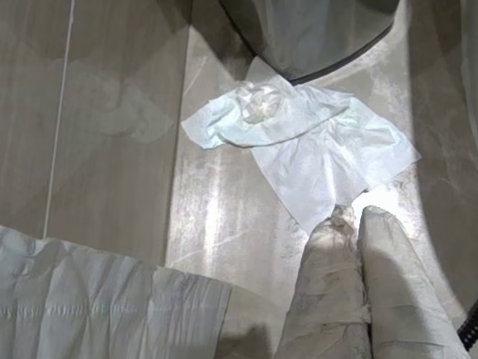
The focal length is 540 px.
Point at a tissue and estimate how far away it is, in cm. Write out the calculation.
Position in the image: (331, 149)
Edge pixels: (268, 180), (339, 91)
Size in the image = √((339 − 268)² + (180 − 91)²) = 114 px
Actual size ≈ 13.6 cm
Distance from the camera = focal length × actual size / size in the image = 540 × 13.6 / 114 = 64.4 cm
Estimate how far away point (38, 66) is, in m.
0.348
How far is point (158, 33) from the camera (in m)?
0.563
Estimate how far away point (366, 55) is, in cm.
65.9
